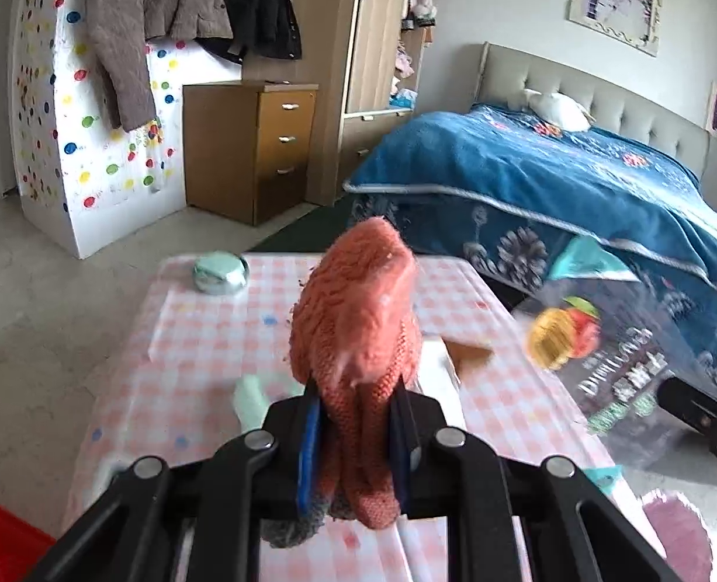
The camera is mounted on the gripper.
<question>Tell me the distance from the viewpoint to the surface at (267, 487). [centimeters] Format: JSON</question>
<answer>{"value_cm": 6.7}</answer>
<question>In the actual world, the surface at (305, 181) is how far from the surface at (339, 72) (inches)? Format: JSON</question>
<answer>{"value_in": 21.4}</answer>
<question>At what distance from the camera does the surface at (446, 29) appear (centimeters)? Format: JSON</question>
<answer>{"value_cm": 200.4}</answer>
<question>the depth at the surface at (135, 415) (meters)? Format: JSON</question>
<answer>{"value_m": 0.237}</answer>
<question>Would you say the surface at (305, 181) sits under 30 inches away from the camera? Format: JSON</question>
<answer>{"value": false}</answer>
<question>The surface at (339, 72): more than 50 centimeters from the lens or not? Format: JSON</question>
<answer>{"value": true}</answer>
